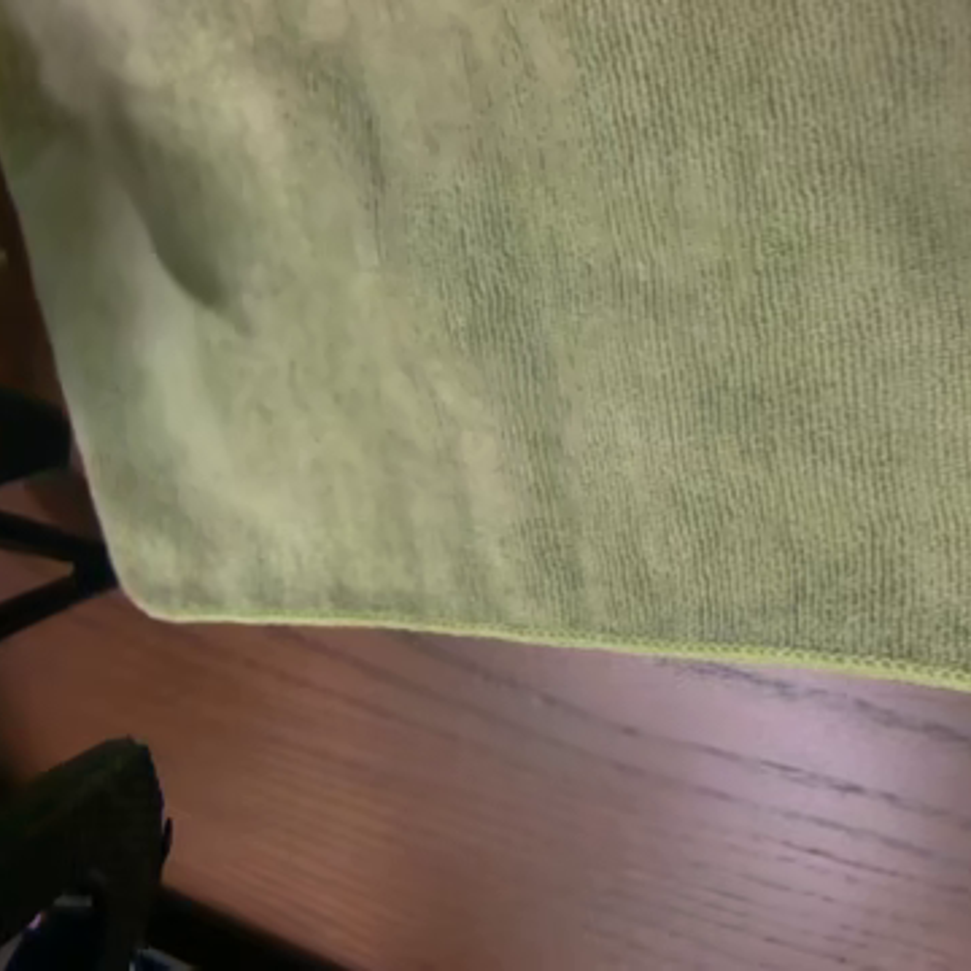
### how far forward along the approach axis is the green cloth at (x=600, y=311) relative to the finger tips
Estimated 12.0 cm.

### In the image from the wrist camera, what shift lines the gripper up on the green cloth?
0.6 cm right and 2.5 cm up, then it's aligned.

